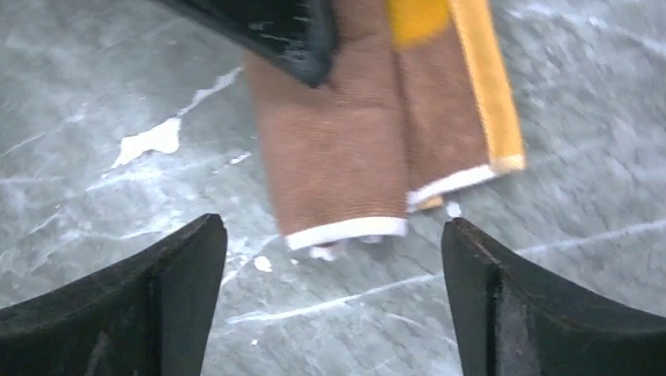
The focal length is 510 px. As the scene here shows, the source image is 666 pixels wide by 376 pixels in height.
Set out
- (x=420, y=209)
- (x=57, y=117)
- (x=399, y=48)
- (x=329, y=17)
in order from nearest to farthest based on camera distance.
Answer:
(x=329, y=17), (x=399, y=48), (x=420, y=209), (x=57, y=117)

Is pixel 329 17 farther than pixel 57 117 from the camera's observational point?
No

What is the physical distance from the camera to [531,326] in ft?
0.253

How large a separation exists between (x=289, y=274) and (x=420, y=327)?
6.6 cm

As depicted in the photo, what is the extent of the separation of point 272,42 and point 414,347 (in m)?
0.154

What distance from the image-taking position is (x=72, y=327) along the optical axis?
71 millimetres

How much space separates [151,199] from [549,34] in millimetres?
207

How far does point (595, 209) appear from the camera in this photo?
0.228 m

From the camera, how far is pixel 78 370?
72 mm

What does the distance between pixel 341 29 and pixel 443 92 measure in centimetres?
5.3

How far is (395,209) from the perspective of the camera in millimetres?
188

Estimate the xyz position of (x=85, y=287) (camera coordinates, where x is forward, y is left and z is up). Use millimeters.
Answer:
(93, 45, -18)

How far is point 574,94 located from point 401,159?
9.7 centimetres

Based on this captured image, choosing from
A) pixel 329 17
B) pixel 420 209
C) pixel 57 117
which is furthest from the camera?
pixel 57 117

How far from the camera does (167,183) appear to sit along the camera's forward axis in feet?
0.827

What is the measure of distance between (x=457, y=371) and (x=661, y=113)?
0.501ft

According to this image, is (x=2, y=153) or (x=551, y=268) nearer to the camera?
(x=551, y=268)

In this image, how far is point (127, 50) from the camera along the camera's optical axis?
9.98 inches

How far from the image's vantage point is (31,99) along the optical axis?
260 mm

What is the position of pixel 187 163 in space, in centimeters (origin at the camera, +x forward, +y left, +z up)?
(25.1, 7.1, 1.2)

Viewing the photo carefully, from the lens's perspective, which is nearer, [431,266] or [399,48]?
[399,48]

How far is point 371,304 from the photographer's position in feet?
0.790

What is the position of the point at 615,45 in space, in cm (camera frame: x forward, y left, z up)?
(22.5, -13.1, 6.6)
